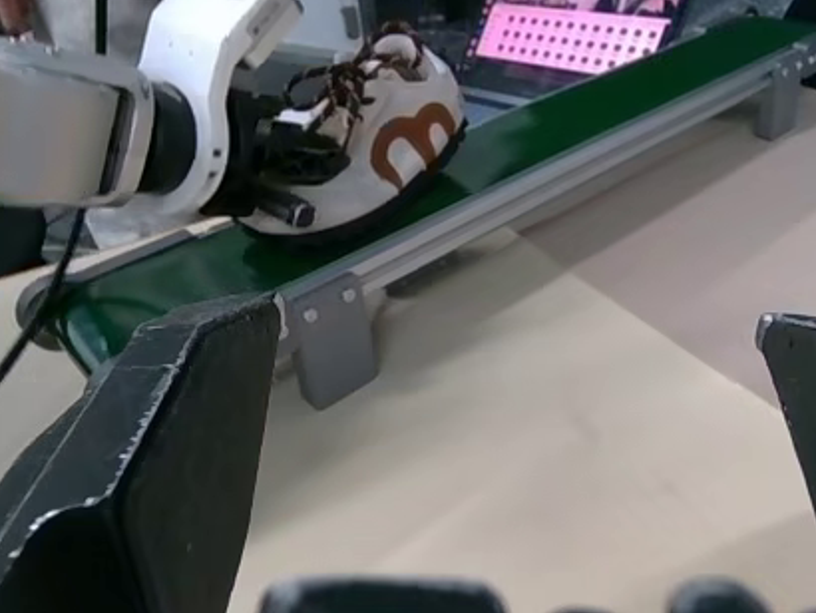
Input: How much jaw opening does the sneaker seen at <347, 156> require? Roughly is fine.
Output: 9 cm
